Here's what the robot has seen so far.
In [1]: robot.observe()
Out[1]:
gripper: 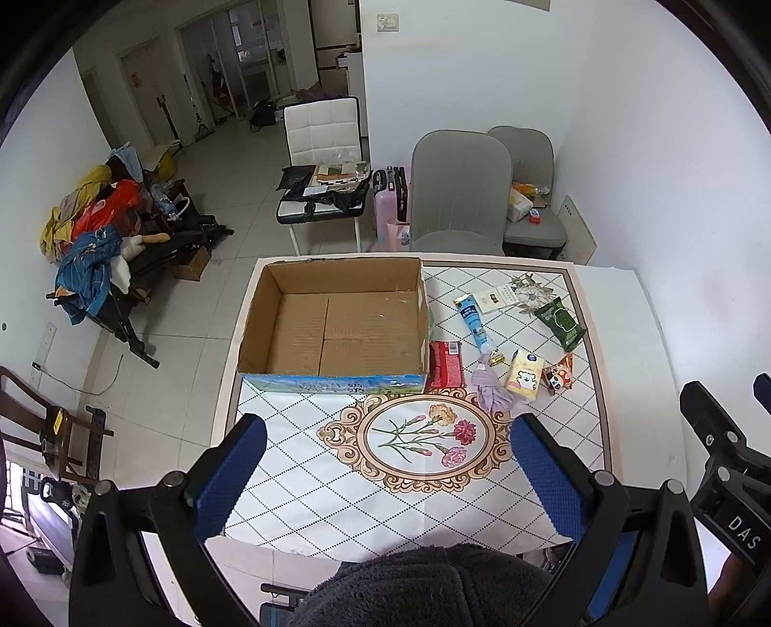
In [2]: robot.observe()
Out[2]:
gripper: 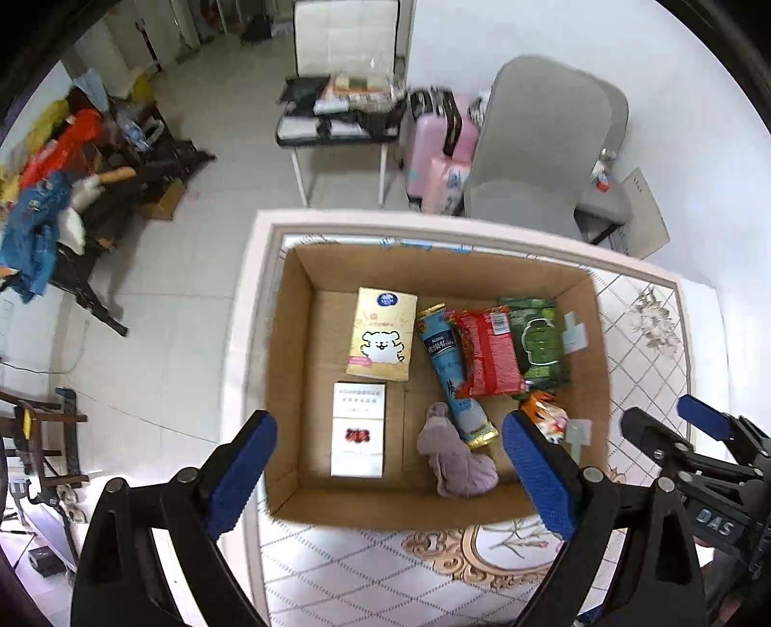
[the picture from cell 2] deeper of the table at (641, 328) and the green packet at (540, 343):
the table
